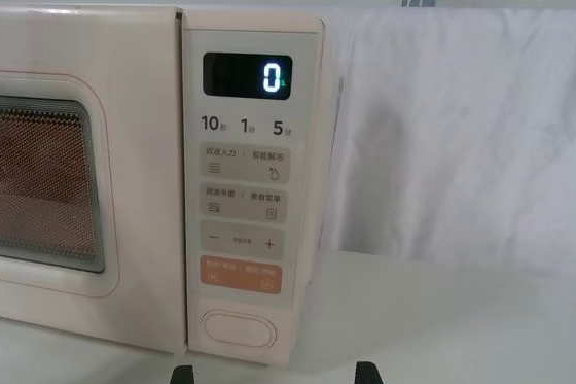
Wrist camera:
How far does the button extend at its longest? That's around 0.057 m.
